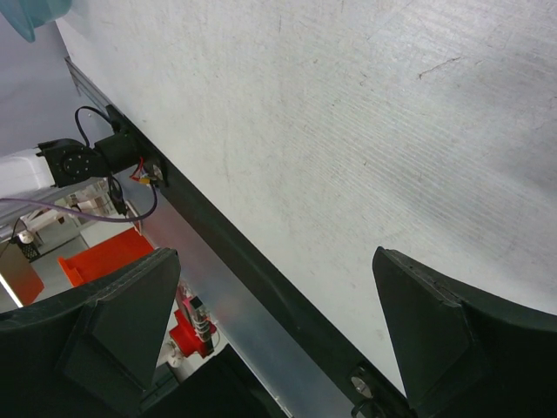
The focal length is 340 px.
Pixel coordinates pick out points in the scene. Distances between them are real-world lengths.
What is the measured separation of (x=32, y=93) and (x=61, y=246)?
2704 mm

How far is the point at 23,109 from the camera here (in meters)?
0.724

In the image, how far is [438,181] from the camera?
0.619ft

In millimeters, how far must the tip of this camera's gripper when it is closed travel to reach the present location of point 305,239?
188

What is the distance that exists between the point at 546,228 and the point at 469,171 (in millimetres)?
42

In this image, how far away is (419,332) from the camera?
3.97 inches

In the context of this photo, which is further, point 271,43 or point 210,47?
point 210,47

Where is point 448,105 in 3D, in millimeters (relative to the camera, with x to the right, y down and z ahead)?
(83, -49, 164)

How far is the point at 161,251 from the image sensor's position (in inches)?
5.25

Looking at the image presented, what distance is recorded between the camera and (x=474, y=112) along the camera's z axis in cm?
15.6

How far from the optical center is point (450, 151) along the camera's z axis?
6.88 inches

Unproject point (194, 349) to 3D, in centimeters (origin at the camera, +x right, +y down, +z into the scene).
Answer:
(-27.4, 47.2, 113.6)

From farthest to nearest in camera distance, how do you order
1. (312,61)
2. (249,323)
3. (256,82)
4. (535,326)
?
(249,323)
(256,82)
(312,61)
(535,326)

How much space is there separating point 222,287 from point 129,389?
1.940ft

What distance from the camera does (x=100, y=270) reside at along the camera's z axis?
1269mm

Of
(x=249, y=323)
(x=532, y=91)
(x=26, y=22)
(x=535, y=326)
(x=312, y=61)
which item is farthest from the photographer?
(x=249, y=323)

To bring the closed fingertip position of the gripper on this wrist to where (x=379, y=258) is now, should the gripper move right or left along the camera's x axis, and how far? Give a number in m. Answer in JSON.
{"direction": "right", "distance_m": 0.045}

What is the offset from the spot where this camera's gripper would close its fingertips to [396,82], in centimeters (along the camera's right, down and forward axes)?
(6.6, -8.4, 2.9)

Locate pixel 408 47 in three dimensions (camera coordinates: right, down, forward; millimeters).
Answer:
(64, -78, 165)

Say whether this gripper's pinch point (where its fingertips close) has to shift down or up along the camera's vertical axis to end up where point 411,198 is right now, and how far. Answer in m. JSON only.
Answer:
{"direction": "up", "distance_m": 0.024}

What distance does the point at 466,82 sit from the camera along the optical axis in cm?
15.2

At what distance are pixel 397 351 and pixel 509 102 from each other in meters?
0.113

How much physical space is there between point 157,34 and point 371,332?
371 millimetres

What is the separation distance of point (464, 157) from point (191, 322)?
3.426ft

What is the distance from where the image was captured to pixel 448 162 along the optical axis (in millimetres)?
178

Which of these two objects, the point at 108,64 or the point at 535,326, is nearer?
the point at 535,326

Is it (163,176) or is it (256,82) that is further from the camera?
(163,176)
